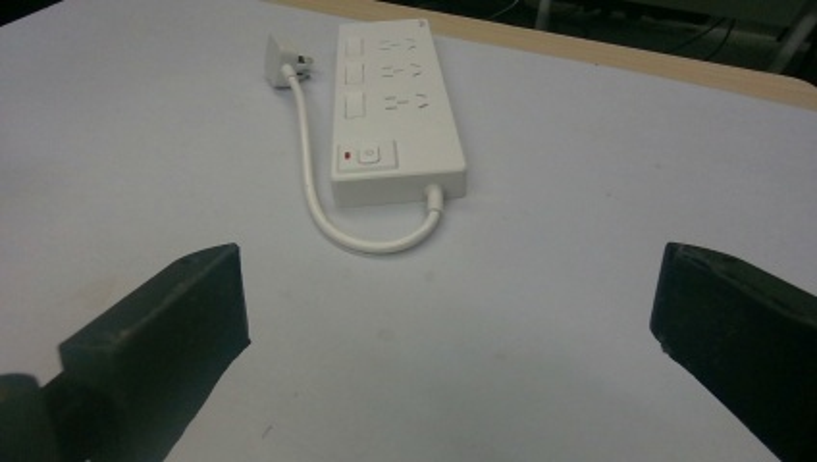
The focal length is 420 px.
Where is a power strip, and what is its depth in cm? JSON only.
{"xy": [395, 139], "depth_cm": 28.0}
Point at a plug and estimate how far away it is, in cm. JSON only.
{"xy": [282, 56], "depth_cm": 34.5}
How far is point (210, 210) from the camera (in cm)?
27.7
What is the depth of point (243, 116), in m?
0.345
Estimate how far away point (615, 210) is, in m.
0.268
